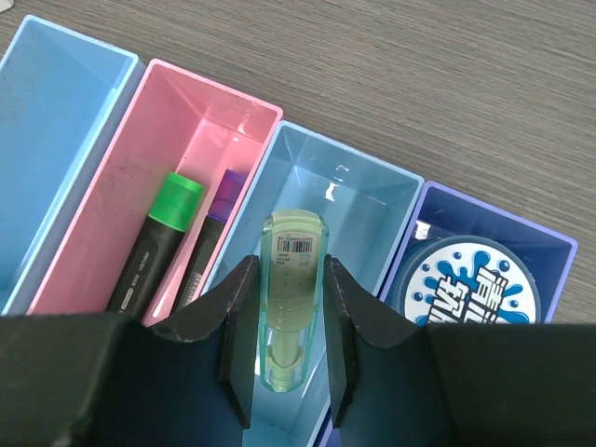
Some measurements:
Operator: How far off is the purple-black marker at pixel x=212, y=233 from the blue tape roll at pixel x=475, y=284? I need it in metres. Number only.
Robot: 0.148
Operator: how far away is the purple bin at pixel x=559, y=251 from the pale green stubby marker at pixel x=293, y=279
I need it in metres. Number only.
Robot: 0.126
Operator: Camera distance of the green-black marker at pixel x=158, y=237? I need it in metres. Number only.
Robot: 0.226
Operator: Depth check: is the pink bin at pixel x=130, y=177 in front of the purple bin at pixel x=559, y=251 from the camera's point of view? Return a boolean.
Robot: false
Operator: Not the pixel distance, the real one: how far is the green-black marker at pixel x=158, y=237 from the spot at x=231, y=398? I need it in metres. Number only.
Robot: 0.170
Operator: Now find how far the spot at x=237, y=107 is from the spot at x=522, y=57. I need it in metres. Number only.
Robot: 0.199
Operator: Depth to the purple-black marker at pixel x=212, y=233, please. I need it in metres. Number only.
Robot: 0.226
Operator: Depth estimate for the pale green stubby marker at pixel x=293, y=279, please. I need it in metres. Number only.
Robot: 0.137
